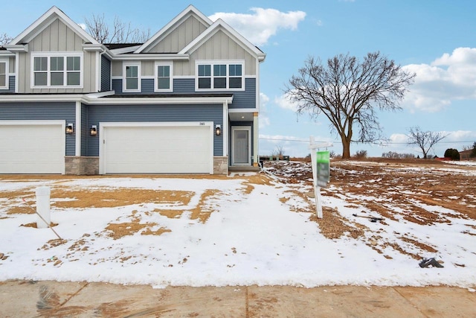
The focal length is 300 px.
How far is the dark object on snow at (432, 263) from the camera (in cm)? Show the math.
Edge pixels: (419, 265), (443, 265)
Physical size ≈ 30.8 cm
Size in pixels = 443 − 419 = 24 px
Distance from the camera = focal length × physical size / size in pixels = 300 × 30.8 / 24 = 385.0 cm
